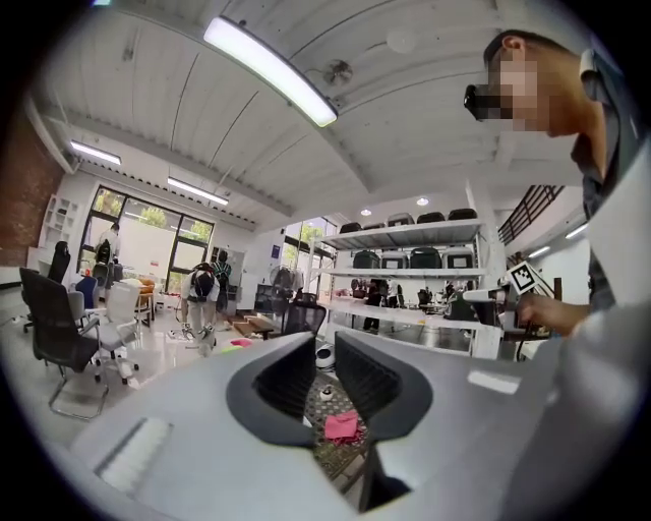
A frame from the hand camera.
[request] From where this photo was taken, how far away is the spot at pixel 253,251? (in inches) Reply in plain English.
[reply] The range from the camera to the spot at pixel 253,251 is 181.8 inches.
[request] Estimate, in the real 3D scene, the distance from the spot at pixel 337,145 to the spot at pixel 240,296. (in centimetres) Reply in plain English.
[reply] The 3D distance between the spot at pixel 337,145 and the spot at pixel 240,296 comes to 414.8 centimetres.
